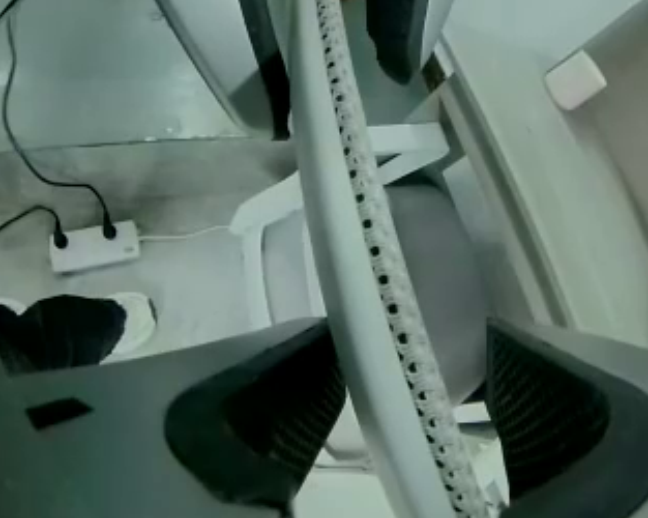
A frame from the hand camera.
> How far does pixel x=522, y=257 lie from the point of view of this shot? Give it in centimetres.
about 36.9 centimetres
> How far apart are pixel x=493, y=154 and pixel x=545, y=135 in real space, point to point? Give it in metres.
about 0.120 metres
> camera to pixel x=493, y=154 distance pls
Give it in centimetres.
about 35.1 centimetres
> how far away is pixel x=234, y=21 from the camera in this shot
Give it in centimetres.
about 6.3 centimetres
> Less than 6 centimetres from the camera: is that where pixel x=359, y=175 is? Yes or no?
no
